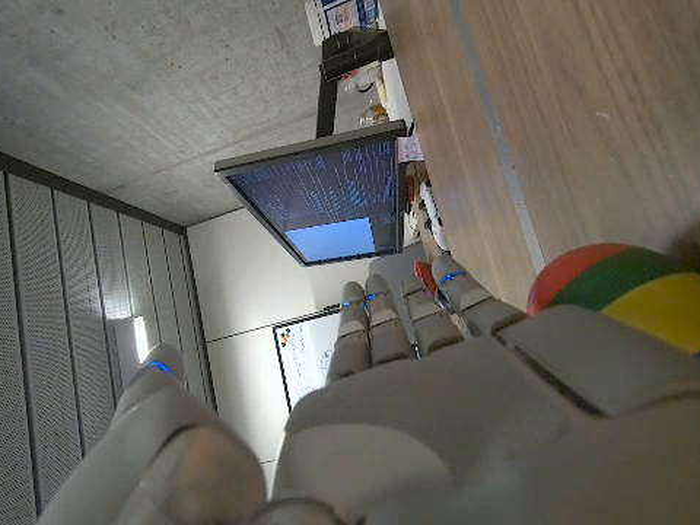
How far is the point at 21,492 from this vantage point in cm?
102.6

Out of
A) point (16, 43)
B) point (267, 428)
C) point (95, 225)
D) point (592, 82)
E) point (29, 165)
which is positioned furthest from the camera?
point (267, 428)

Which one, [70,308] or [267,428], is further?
[267,428]

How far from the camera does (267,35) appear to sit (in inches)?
48.31

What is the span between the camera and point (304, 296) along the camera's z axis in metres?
2.366

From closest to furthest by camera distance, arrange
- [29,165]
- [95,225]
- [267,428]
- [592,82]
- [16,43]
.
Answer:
[592,82] → [16,43] → [29,165] → [95,225] → [267,428]

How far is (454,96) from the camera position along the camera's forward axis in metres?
0.347

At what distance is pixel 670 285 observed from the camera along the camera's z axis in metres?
0.120

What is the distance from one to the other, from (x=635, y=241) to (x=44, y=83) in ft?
5.336

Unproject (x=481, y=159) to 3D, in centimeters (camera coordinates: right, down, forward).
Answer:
(12.0, -8.7, 31.8)

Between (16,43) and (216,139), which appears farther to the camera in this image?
(216,139)

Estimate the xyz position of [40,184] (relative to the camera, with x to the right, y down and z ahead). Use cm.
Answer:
(-147.1, -34.0, 140.5)

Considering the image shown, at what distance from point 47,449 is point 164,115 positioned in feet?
4.499

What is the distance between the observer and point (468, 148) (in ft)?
1.130

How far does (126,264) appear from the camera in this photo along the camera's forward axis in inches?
71.15

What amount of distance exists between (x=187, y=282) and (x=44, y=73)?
5.039ft

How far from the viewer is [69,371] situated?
1316 mm

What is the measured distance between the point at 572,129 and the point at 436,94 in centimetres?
23.9

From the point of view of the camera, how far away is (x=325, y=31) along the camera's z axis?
909 mm

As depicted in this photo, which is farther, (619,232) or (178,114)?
(178,114)

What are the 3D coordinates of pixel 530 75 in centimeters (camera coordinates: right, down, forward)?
(10.8, -10.4, 21.4)

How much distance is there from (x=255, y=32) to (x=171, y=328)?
5.548 feet

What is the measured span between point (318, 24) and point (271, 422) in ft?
7.088
